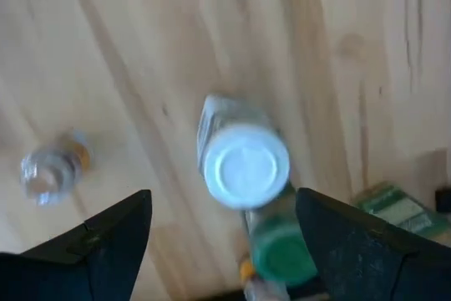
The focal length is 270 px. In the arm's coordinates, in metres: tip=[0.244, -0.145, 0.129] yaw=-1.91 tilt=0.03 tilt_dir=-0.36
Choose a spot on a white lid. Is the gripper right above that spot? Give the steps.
White lid: pixel (246, 164)
Going straight down, the gripper lands at: (216, 165)
Error right in the picture ≈ 0.015 m
Error up in the picture ≈ 0.001 m
Picture right, in the arm's axes = (cos(yaw), sin(yaw)) = (cos(-1.91), sin(-1.91)) = (-0.333, -0.943)
Picture up, in the arm's axes = (-sin(yaw), cos(yaw)) = (0.943, -0.333)
Move = error right × picture right + error up × picture up = 0.015 × (-0.333, -0.943) + 0.001 × (0.943, -0.333) = (-0.004, -0.014) m
New position = tip + move = (0.244, -0.145) + (-0.004, -0.014) = (0.240, -0.159) m
Distance to move = √((-0.004)² + (-0.014)²) = 0.015 m
Lined up (within 0.02 m)? 0.015 < 0.02, so yes
